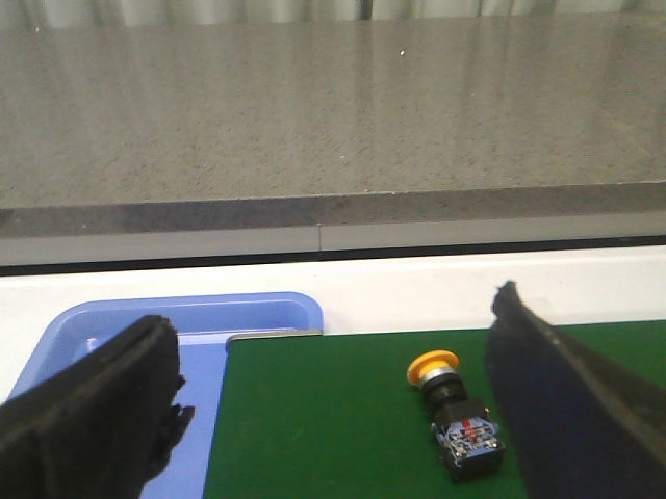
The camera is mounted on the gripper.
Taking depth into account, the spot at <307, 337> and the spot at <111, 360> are 33.5 cm apart.
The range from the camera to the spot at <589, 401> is 7.9 cm.
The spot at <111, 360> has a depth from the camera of 9.0 cm.
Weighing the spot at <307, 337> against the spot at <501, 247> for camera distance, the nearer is the spot at <307, 337>.
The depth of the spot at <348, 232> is 58.2 cm.
